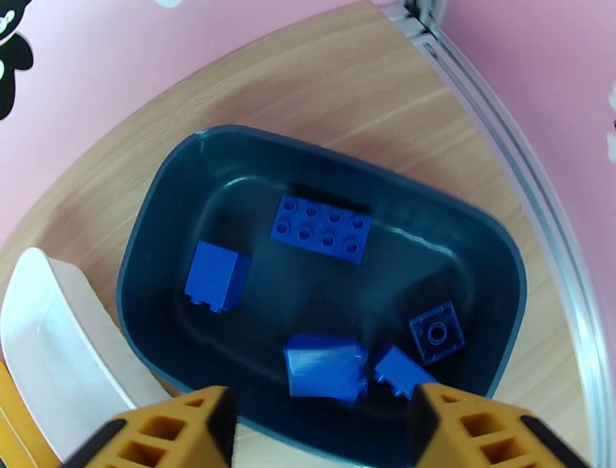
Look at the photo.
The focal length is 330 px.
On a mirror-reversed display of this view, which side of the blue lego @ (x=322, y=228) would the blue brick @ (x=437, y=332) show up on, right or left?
left
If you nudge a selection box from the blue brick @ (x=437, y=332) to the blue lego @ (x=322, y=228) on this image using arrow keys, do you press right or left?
left
